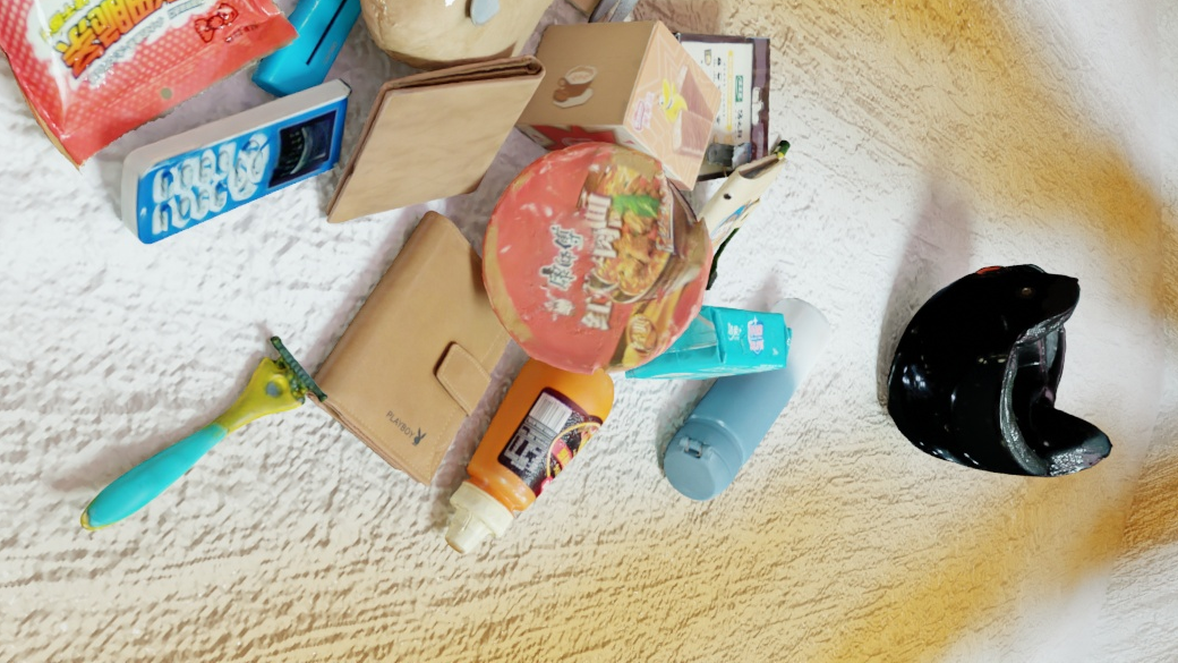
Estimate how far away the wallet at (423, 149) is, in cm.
57.9
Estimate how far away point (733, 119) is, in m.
0.793
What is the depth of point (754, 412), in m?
0.882
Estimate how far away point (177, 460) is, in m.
0.493
